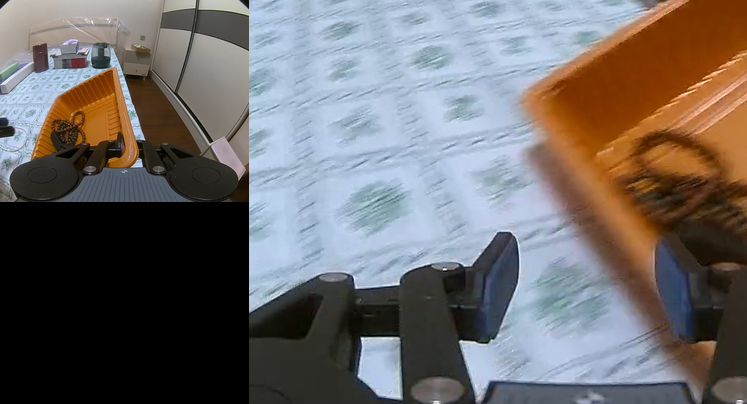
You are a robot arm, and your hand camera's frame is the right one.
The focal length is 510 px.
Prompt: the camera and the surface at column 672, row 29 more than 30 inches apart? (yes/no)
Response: no

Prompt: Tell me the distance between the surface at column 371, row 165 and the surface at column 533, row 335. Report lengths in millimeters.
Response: It's about 167 millimeters.

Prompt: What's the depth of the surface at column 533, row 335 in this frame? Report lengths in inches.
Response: Approximately 9.8 inches.

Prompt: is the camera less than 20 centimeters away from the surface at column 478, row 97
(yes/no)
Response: no

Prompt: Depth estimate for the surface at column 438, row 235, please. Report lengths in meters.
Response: Close to 0.299 meters.

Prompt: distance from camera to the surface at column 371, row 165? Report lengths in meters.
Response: 0.346 meters or so.

